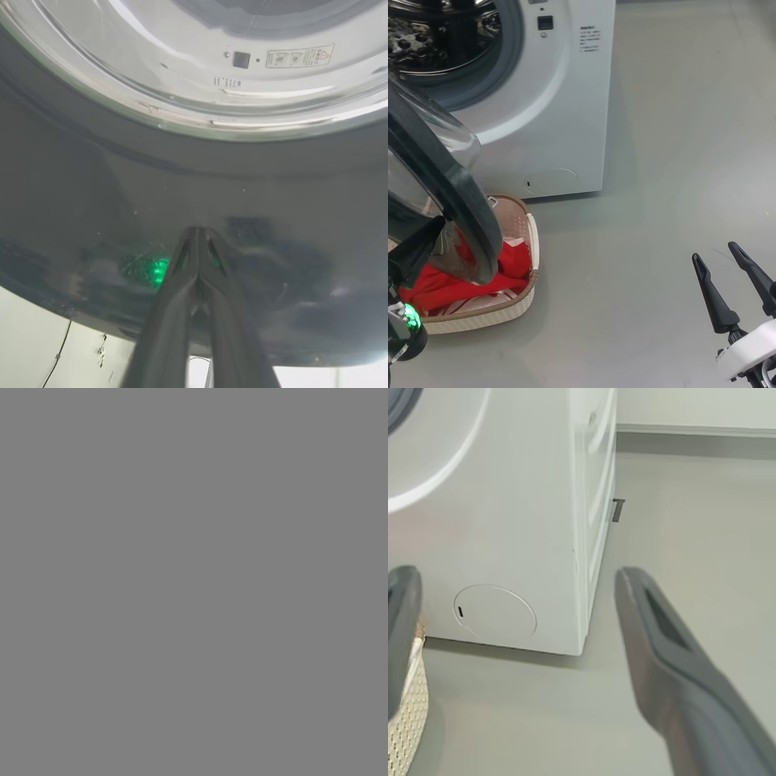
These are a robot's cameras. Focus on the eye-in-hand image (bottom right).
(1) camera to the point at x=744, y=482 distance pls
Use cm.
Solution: That's 105.5 centimetres.
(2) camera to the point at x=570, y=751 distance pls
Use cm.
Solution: That's 57.9 centimetres.
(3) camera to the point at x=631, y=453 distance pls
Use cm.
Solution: That's 117.5 centimetres.
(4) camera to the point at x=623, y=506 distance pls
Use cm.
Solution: That's 99.4 centimetres.
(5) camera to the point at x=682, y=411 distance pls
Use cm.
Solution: That's 104.2 centimetres.
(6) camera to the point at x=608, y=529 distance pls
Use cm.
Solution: That's 91.7 centimetres.
